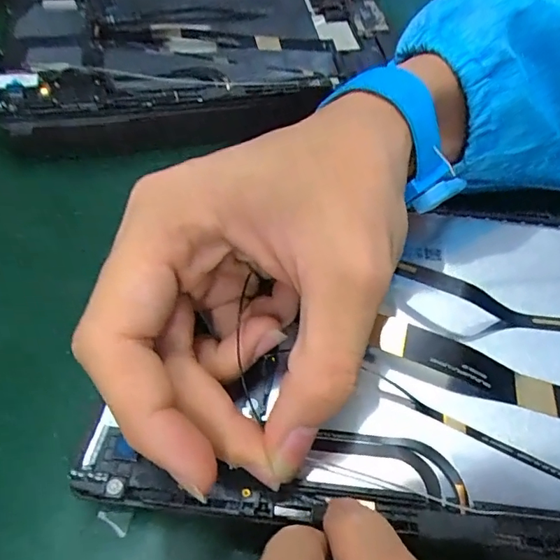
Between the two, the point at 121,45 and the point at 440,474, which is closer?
the point at 440,474

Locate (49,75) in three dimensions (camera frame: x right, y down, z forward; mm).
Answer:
(-127, -114, 290)

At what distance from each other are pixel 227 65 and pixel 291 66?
3.9 cm

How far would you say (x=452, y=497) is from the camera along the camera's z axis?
16.0 cm

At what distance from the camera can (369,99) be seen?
0.607 feet

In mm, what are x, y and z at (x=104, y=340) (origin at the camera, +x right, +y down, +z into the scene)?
(-45, 16, 132)

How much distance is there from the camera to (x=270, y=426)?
152 mm

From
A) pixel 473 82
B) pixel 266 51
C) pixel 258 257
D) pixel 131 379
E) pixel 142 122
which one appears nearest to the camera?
pixel 131 379

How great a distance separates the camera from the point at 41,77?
0.289m

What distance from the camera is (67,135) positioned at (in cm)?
28.4

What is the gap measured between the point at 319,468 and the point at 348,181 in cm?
9.7

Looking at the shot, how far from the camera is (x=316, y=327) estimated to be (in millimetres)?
147

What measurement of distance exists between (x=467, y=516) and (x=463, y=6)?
0.213 m

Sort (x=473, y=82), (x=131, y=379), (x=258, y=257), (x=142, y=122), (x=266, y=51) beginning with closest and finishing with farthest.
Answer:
(x=131, y=379) → (x=258, y=257) → (x=473, y=82) → (x=142, y=122) → (x=266, y=51)

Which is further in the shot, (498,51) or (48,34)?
(48,34)

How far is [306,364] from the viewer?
14.7cm

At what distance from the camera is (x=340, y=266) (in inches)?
5.81

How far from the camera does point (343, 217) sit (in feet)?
0.509

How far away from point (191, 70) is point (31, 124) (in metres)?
0.093

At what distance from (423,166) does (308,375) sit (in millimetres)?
101

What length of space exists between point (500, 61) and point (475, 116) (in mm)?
24

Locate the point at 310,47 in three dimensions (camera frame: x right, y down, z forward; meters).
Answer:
(0.019, -0.147, 0.321)

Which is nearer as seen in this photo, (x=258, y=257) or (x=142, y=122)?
(x=258, y=257)
